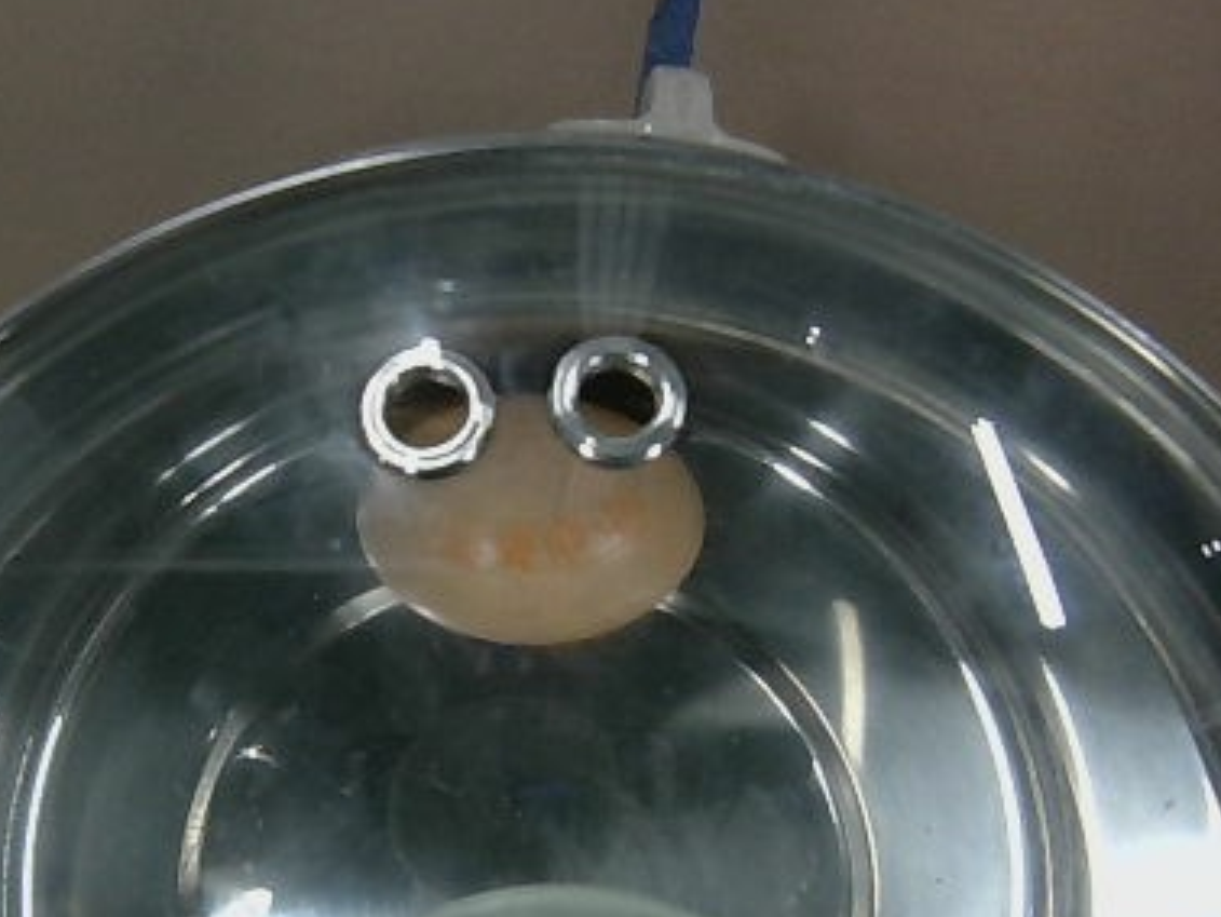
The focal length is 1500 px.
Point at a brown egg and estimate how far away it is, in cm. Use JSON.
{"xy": [542, 545], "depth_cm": 25.0}
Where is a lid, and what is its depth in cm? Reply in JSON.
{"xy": [1002, 704], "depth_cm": 25.8}
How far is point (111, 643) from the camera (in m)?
0.261
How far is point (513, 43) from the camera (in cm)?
31.2
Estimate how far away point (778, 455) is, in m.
0.243
